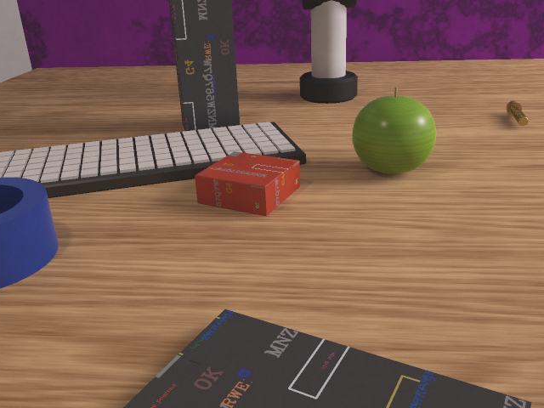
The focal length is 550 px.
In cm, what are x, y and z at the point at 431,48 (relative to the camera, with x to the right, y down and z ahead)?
(32.2, -31.4, 110.7)

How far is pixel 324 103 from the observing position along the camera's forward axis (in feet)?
2.754

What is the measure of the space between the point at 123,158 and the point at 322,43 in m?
0.375

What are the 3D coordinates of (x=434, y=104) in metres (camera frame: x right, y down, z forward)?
(0.240, -0.146, 0.807)

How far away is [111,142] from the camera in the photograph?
64.9 cm

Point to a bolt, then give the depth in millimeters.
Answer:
(517, 112), 706 millimeters

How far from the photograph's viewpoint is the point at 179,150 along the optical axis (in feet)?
2.013

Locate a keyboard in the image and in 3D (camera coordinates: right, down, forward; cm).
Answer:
(132,159), at (-15.0, -4.8, 59.2)

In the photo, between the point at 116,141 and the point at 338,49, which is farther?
the point at 338,49

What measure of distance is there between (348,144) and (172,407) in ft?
1.467

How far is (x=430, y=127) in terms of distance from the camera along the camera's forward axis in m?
0.533

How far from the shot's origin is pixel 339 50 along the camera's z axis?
825mm

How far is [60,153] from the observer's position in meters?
0.619

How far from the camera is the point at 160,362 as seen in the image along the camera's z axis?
32.0cm

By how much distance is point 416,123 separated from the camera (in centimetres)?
52.3

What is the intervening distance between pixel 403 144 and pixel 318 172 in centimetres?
9.9

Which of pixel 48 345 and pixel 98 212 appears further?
pixel 98 212

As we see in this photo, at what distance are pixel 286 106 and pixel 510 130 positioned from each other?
319mm

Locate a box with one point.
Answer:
[248,183]
